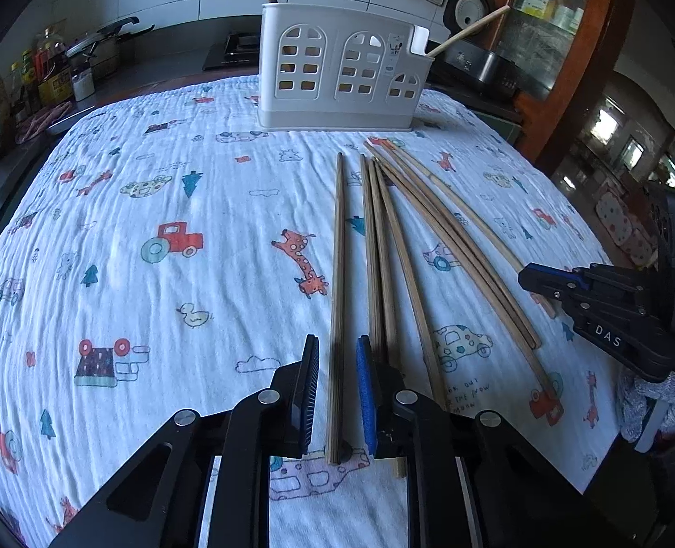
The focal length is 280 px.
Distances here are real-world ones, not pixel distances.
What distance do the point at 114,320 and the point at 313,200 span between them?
158mm

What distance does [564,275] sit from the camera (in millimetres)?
156

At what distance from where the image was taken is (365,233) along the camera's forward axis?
0.182 meters

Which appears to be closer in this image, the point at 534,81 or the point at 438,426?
the point at 438,426

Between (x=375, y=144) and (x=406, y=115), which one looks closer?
(x=375, y=144)

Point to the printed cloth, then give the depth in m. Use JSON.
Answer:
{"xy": [156, 209], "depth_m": 0.170}

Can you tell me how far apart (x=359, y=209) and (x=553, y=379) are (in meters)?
0.194

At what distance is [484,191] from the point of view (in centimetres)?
25.6

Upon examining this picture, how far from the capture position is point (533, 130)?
769 millimetres

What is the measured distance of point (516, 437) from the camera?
52mm

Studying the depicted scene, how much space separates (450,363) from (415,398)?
0.080 metres

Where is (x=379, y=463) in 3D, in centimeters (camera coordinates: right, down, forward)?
(1.9, 8.9, 10.6)

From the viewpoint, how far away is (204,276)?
147mm

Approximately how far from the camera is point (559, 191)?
329mm

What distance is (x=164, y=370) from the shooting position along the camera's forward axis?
11.3cm

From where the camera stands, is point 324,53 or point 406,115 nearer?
point 324,53

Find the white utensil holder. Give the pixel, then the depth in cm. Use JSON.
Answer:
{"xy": [342, 75], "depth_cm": 22.3}

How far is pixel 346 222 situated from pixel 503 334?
133mm

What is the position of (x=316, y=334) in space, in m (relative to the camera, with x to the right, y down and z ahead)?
(-0.011, 0.031, 0.141)
